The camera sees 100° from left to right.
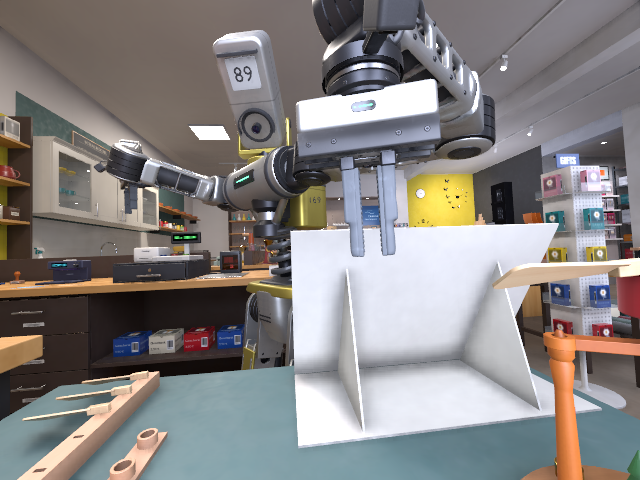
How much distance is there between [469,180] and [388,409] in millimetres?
9595

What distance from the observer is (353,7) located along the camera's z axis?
0.213m

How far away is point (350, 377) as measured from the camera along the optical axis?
16.03 inches

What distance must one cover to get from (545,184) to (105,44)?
4.292 m

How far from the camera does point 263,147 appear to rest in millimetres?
760

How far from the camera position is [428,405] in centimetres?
39.7

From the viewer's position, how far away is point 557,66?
334.6cm

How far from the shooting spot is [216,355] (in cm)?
150.6

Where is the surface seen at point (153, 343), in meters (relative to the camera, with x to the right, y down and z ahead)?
(-0.958, 0.596, 1.556)

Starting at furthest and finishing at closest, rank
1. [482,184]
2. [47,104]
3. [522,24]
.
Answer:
[482,184], [47,104], [522,24]

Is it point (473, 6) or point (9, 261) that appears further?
point (473, 6)

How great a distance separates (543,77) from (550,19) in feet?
3.229

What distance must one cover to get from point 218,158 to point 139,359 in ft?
18.582

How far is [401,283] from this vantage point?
442 millimetres

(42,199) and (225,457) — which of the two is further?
(42,199)

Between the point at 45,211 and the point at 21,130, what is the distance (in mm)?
797

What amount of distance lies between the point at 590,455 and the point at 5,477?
64.4 centimetres

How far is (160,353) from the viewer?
155.8 cm

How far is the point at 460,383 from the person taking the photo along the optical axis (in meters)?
0.457

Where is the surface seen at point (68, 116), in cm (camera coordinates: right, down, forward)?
(-311.1, -152.8, 334.3)

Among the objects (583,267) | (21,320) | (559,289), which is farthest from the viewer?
(559,289)

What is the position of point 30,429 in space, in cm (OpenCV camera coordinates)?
(-40.9, 26.8, 38.2)

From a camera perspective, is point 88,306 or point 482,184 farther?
point 482,184
